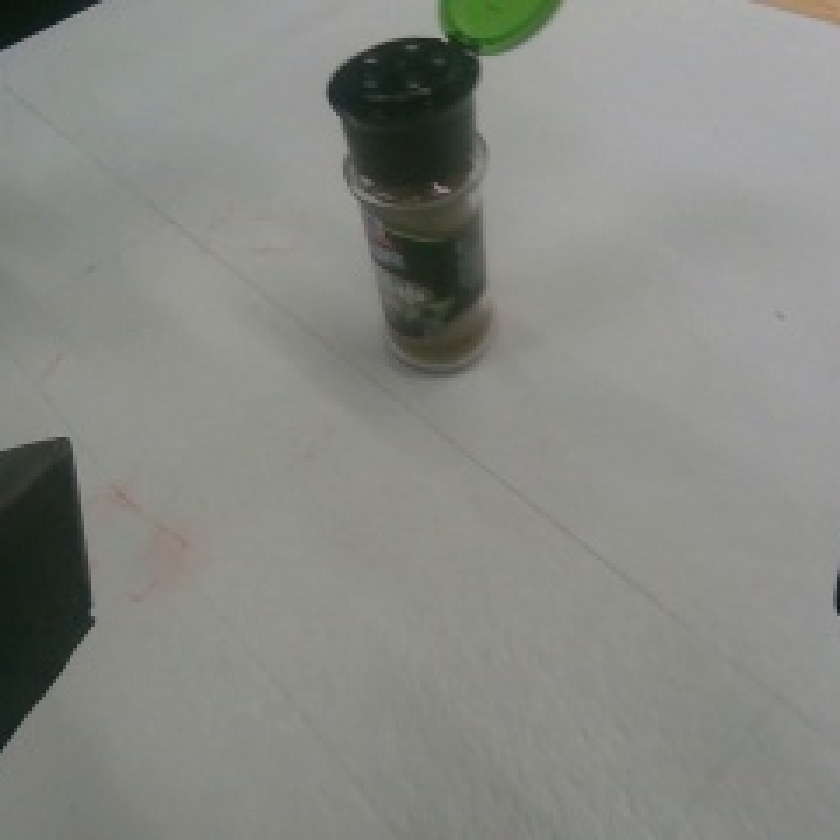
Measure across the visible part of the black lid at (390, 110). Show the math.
True span: about 3.6 cm
Edge pixels: (337, 110), (474, 110)
Span in pixels = 474 - 337 = 137 px
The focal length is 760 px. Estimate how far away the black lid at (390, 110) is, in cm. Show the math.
Distance from the camera = focal length * true span / span in pixels = 760 * 3.6 / 137 = 20.0 cm
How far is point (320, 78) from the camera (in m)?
0.408
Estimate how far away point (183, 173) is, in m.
0.374
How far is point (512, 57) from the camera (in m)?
0.392
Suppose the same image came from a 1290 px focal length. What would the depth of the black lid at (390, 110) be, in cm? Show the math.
Distance from the camera = focal length * true span / span in pixels = 1290 * 3.6 / 137 = 33.9 cm
